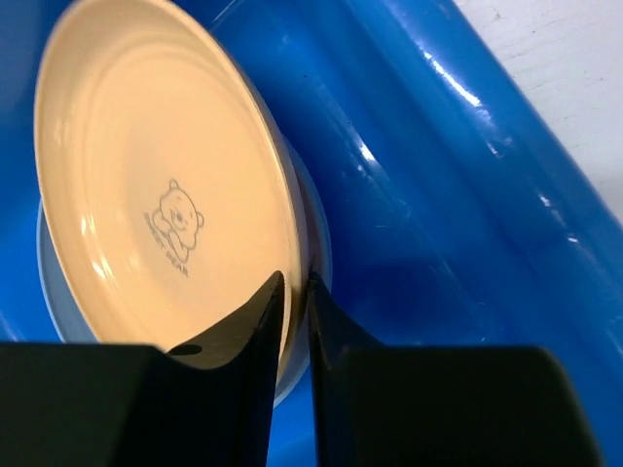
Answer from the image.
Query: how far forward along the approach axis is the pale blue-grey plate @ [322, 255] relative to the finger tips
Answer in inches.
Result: Roughly 1.2 inches.
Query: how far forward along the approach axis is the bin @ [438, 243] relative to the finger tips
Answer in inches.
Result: Roughly 1.7 inches.
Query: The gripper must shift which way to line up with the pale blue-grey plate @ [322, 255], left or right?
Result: Right.
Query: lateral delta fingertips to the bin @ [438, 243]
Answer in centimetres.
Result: Right 7.2 centimetres.
